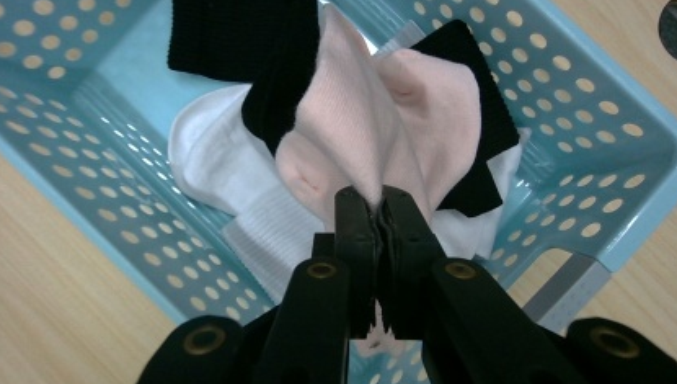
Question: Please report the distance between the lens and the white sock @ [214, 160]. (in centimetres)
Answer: 22.3 centimetres.

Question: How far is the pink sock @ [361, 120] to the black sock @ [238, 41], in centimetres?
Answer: 16.4 centimetres.

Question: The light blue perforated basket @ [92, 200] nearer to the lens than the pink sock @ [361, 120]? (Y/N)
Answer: N.

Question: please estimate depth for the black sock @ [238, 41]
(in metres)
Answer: 0.225 metres.

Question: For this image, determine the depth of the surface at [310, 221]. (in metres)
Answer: 0.221 metres.

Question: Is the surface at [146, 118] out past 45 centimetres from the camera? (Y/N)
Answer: N.

